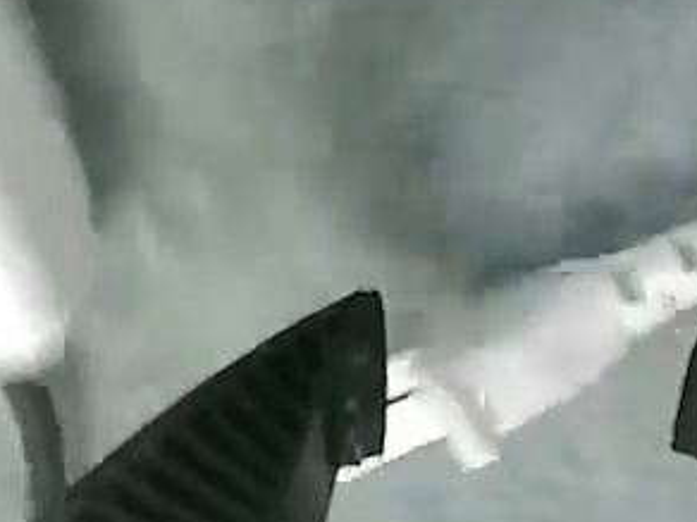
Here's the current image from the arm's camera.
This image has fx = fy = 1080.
Question: Not the pixel distance, the real one: how far is pixel (681, 179) from pixel (662, 513) in centimetres?
Answer: approx. 7.4 centimetres

Question: For this image, determine the depth of pixel (180, 311). Answer in centimetres.
Answer: approx. 14.2 centimetres

Question: Determine the distance from pixel (586, 415) to the white two-prong plug at (554, 322). Answer in centimetres.
Answer: approx. 3.3 centimetres

Question: What's the distance from my viewpoint to the white two-prong plug at (554, 322) in centimetres?
Answer: approx. 13.2 centimetres

Question: Depth estimate for pixel (368, 184), please. Answer in centimetres.
Answer: approx. 12.6 centimetres

